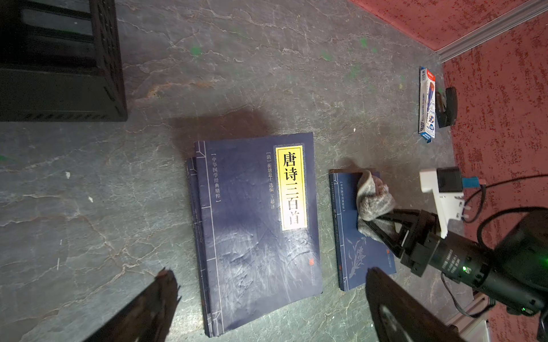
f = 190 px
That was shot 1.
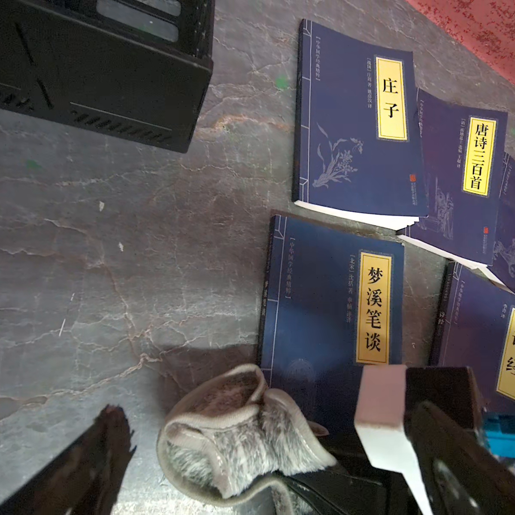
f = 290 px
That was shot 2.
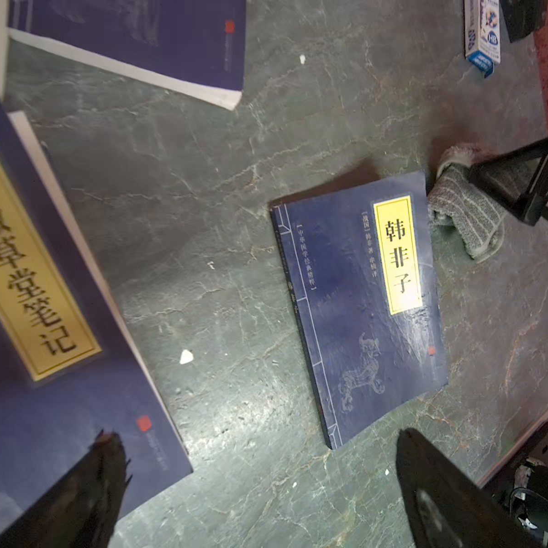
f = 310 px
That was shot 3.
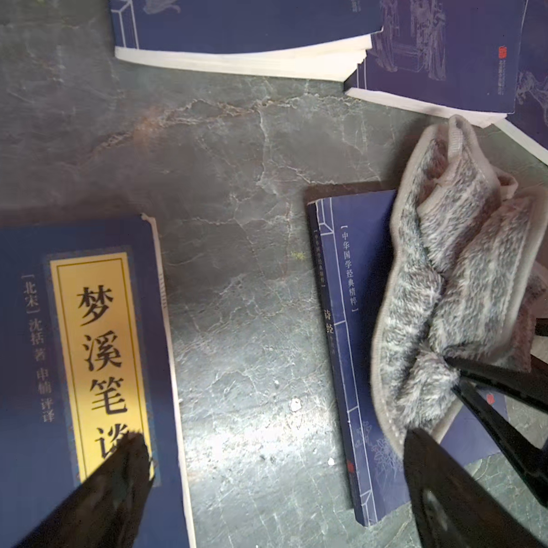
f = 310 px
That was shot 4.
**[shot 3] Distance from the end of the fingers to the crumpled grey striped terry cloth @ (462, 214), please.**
Roughly 11.8 in

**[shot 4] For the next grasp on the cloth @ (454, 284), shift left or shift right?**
Right

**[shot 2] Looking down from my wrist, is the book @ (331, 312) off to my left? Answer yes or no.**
No

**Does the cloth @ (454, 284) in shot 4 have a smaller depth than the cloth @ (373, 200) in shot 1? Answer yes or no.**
Yes

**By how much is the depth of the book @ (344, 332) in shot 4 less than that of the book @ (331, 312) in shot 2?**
2.8 in

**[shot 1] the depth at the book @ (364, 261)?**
Roughly 13.6 in

